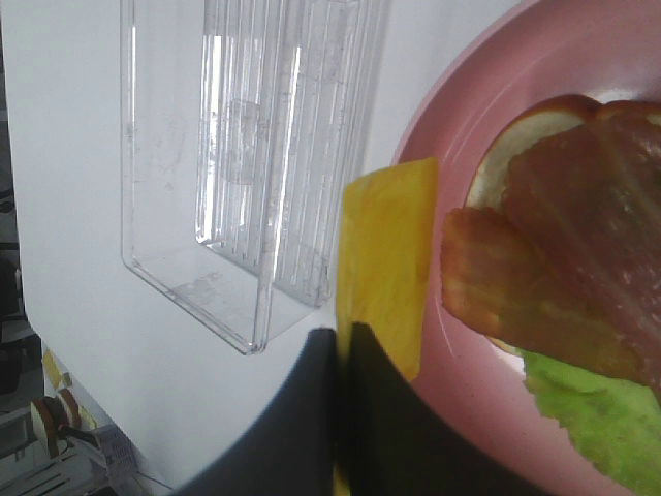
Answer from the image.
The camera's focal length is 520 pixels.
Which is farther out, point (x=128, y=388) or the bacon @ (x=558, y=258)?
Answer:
Point (x=128, y=388)
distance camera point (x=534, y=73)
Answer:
18.2 cm
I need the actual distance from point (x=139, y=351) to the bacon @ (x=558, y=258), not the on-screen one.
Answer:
39.1 cm
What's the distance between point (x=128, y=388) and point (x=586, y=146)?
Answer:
46.2 cm
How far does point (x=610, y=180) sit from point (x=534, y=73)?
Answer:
5.0 cm
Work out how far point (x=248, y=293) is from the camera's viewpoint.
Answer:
31.8 cm
